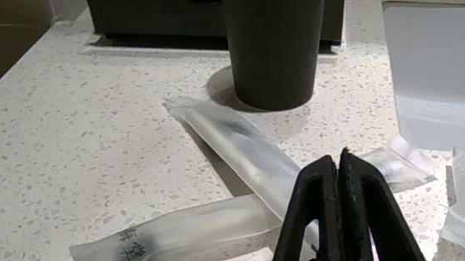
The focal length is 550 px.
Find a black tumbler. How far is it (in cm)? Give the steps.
Position in the image: (276, 49)
Edges: (224, 16), (322, 16)
Size in the image = 322 - 224 = 98 px
True size ≈ 6.4 cm
Distance from the camera = focal length * true size / size in the image = 550 * 6.4 / 98 = 35.9 cm
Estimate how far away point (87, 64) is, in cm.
44.9
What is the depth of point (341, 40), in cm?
47.1
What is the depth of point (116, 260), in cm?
26.6
